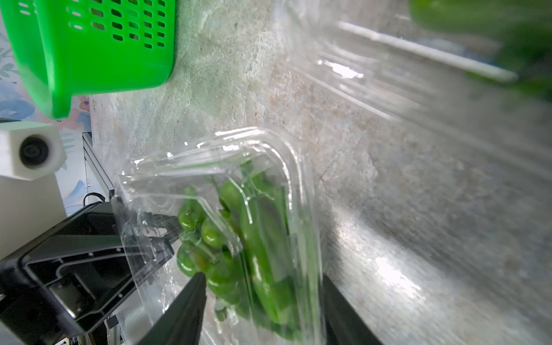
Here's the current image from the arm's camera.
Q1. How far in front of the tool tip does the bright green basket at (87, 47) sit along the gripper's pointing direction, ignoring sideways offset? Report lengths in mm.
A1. roughly 90 millimetres

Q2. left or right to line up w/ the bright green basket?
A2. left

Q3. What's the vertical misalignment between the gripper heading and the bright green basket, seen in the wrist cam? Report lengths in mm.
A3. 100 millimetres up

